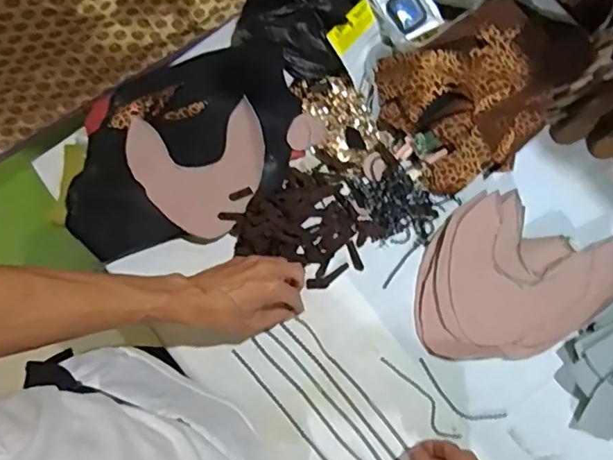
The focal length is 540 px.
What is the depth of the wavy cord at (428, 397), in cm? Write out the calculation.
Endpoints: (385, 358), (447, 439)
Physical size ~ 12.2 cm
Apparent size = sqrt((447 - 385)**2 + (439 - 358)**2) = 102 px
Distance from the camera = focal length * physical size / apparent size = 540 * 12.2 / 102 = 64.6 cm
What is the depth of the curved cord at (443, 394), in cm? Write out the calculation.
Endpoints: (418, 361), (505, 417)
Physical size ~ 12.7 cm
Apparent size = sqrt((505 - 418)**2 + (417 - 361)**2) = 103 px
Distance from the camera = focal length * physical size / apparent size = 540 * 12.7 / 103 = 66.6 cm
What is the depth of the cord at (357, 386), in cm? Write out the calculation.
Endpoints: (298, 320), (405, 449)
Physical size ~ 20.3 cm
Apparent size = sqrt((405 - 298)**2 + (449 - 320)**2) = 168 px
Distance from the camera = focal length * physical size / apparent size = 540 * 20.3 / 168 = 65.2 cm
